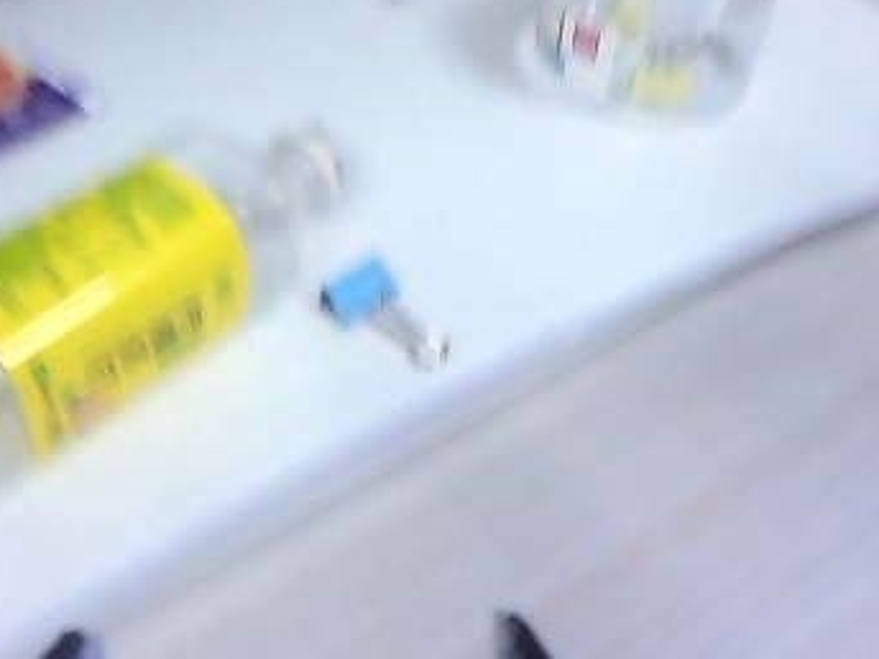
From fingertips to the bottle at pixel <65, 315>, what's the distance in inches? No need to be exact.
About 10 inches.
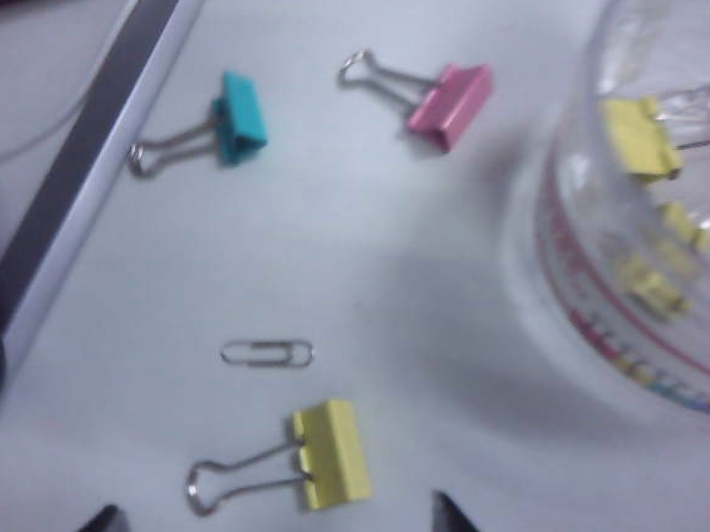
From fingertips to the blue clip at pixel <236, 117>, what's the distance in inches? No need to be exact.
About 5 inches.
